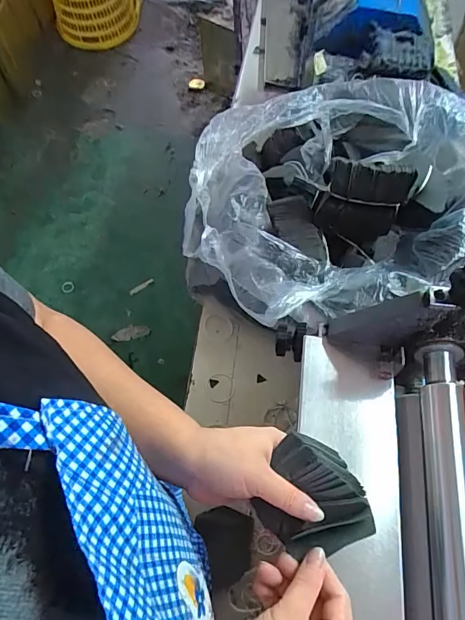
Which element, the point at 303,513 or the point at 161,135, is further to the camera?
the point at 161,135

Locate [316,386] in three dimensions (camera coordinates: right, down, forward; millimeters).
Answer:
(92, 85, 444)

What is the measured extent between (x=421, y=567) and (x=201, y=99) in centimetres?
195.6

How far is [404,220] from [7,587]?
23.25 inches

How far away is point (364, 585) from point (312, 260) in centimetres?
57.2

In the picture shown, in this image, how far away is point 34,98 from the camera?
1.929m

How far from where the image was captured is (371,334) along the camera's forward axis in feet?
1.468

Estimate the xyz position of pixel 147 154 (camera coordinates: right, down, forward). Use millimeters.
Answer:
(-353, -647, 1835)

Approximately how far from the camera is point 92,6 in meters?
1.776

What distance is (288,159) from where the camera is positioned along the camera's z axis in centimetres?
67.1

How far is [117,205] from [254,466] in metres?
1.534

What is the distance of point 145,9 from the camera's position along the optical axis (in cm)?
208.1

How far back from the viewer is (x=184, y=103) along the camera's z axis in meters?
1.939

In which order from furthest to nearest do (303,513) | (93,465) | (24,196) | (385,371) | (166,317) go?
1. (24,196)
2. (166,317)
3. (385,371)
4. (303,513)
5. (93,465)

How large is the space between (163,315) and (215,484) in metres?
1.209

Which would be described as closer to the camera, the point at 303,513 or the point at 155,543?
the point at 155,543

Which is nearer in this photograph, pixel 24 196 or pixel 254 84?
pixel 254 84

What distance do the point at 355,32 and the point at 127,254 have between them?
1084 millimetres

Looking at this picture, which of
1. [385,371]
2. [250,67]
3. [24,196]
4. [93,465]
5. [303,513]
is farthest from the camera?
[24,196]

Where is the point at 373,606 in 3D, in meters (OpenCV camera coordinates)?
(0.236, 0.498, 0.650)

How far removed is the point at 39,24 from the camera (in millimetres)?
1881

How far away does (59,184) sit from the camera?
171.9cm

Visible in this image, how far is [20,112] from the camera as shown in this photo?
192.0 cm
